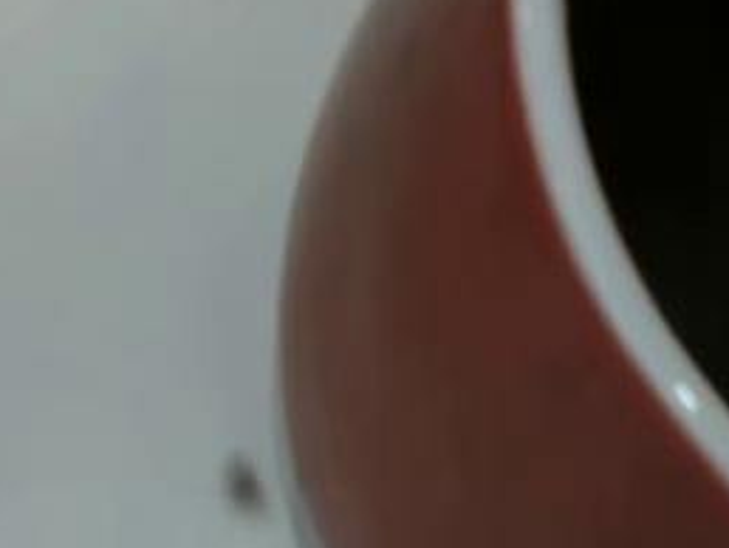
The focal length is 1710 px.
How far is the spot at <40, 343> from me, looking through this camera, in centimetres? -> 18.8 centimetres
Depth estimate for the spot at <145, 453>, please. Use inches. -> 7.4 inches
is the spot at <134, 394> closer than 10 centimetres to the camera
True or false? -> false
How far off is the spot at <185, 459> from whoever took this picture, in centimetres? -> 18.7 centimetres
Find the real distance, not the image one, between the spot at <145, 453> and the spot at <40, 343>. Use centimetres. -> 1.7 centimetres
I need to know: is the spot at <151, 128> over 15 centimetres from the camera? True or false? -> true
